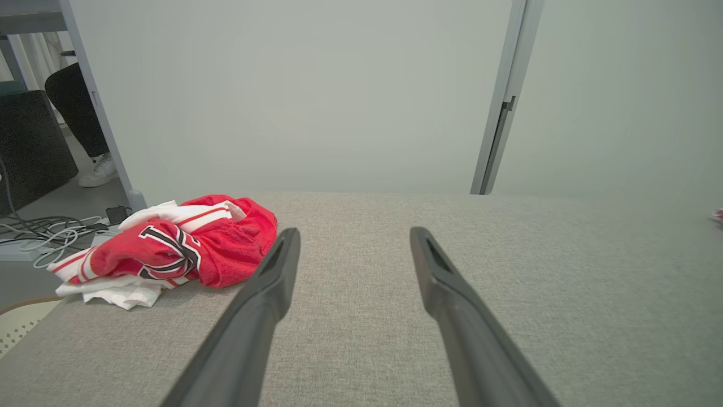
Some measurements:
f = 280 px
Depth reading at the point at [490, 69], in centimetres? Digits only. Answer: 64.3
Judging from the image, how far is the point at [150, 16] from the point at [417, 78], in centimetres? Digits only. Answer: 60.1
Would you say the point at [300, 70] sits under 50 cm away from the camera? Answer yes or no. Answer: No
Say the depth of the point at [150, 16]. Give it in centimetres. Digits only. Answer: 57.9
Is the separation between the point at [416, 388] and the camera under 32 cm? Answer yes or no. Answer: Yes
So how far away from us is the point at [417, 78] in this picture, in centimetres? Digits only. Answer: 65.1
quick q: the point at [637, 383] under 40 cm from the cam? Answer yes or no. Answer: Yes
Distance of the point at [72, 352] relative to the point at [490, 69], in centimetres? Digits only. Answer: 80.5
